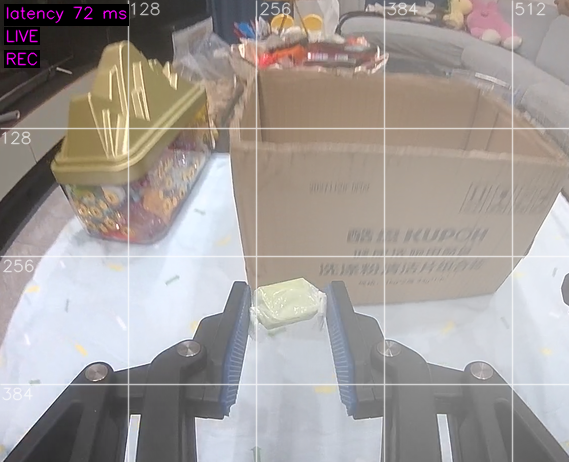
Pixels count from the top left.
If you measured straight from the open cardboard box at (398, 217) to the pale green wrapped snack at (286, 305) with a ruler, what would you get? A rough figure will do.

Just about 10 centimeters.

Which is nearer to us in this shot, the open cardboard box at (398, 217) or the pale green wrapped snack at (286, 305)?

The nearer one is the pale green wrapped snack.

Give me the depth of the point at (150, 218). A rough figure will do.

Close to 30 centimeters.

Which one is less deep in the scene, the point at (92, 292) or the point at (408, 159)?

That's the point at (408, 159).

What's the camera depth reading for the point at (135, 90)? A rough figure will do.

27 centimeters, roughly.

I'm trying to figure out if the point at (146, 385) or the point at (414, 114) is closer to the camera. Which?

Looks like the point at (146, 385).

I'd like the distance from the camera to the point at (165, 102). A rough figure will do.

The camera is 30 centimeters from the point at (165, 102).

